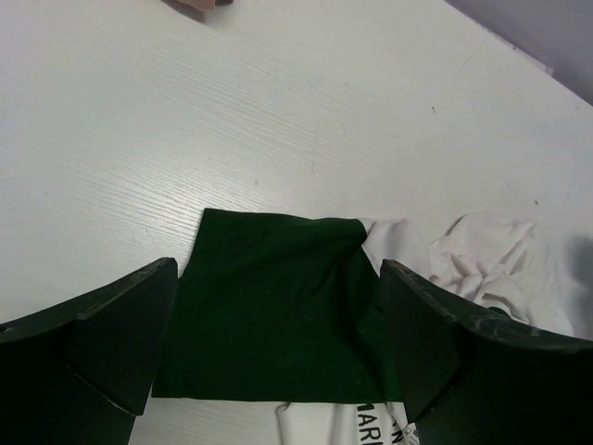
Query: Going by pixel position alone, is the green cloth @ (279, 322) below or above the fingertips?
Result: Below.
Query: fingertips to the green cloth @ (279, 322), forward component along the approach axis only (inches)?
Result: 2.5 in.
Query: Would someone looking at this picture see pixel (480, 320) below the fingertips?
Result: Yes.
